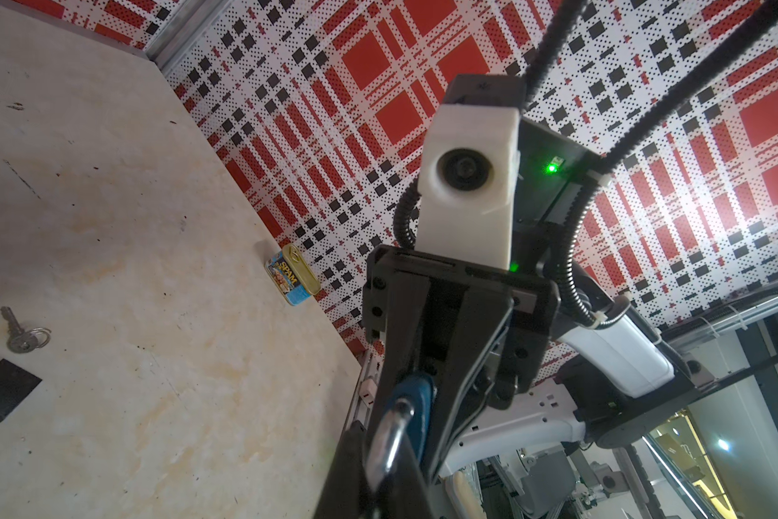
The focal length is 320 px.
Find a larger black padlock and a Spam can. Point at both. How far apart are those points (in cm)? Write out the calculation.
Larger black padlock: pixel (6, 383), depth: about 22.7 cm
Spam can: pixel (295, 279), depth: about 57.6 cm
Gap across the image: about 13.5 cm
Depth gap = 57.6 - 22.7 = 34.9 cm
Distance = sqrt(gap across the image^2 + depth gap^2) = sqrt(13.5^2 + 34.9^2) = 37.4 cm
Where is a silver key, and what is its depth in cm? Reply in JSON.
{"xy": [25, 342], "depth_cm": 25.3}
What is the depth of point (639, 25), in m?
0.53
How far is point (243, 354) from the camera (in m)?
0.44
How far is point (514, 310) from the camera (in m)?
0.16
